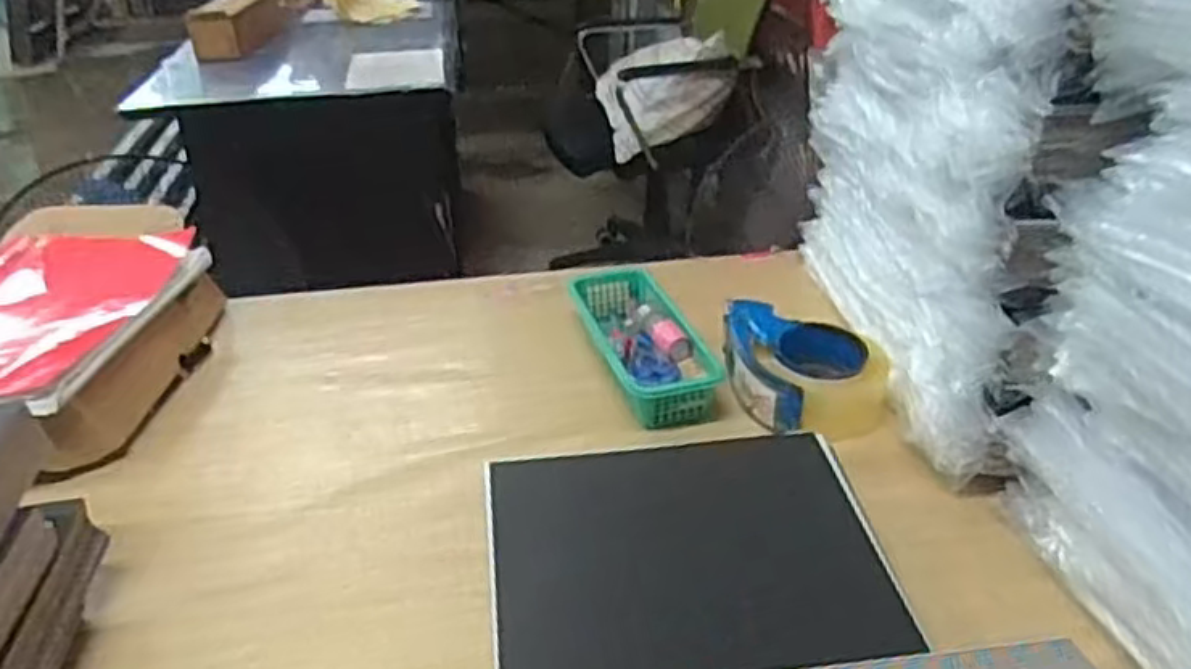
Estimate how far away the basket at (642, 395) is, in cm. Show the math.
Edge pixels: (607, 270), (697, 422)
True size: about 16.6 cm
Apparent size = sqrt((697 - 607)^2 + (422 - 270)^2) = 177 px
Focal length: about 980 px
Depth = focal length * true size / apparent size = 980 * 16.6 / 177 = 91.9 cm
